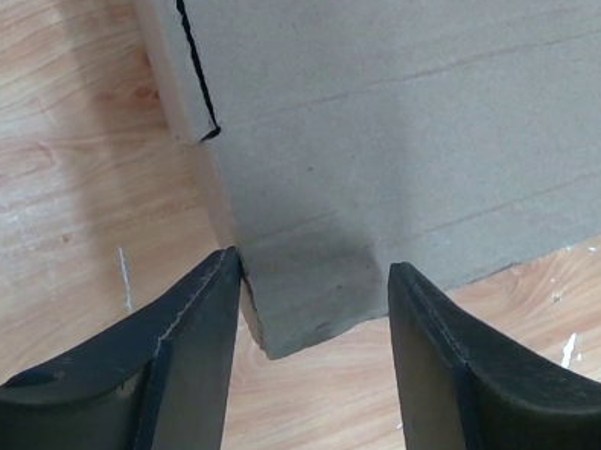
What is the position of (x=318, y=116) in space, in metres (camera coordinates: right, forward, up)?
(0.005, 0.149, 0.028)

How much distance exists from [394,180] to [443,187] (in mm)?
15

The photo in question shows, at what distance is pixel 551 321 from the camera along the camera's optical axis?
0.263 metres

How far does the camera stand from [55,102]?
7.26 inches

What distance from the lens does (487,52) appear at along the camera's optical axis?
161 millimetres

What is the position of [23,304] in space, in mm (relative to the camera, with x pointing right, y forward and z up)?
(-88, 192, -25)

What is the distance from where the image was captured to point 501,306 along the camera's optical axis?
25.3cm

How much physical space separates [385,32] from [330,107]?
0.024 meters

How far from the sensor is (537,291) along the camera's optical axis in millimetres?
258

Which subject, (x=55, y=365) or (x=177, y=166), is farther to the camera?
(x=177, y=166)

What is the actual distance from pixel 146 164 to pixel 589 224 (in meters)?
0.142

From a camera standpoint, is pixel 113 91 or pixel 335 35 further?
pixel 113 91

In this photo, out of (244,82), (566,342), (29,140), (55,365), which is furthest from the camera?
(566,342)

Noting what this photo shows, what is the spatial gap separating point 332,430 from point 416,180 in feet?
0.398

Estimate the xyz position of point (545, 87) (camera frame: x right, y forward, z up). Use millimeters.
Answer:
(71, 168, 40)

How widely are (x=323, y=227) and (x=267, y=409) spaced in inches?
3.97

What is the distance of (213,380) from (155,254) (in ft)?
0.303

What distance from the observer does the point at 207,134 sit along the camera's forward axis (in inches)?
5.66

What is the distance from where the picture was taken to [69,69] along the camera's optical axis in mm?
184

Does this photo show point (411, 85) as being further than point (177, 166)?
No

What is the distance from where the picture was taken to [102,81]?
188 mm

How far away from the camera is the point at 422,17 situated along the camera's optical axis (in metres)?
0.153

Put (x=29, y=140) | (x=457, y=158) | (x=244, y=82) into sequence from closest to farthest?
(x=244, y=82)
(x=457, y=158)
(x=29, y=140)
